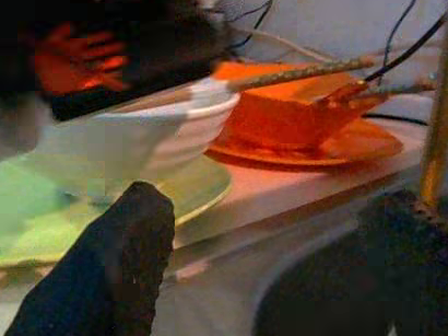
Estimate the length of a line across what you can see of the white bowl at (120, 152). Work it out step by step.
Actual size ~ 10.0 cm
Edge pixels: (37, 172), (220, 130)
Apparent size = sqrt((220 - 37)**2 + (172 - 130)**2) = 188 px
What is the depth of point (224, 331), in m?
0.18
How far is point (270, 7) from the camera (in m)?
0.67
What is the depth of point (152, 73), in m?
0.07
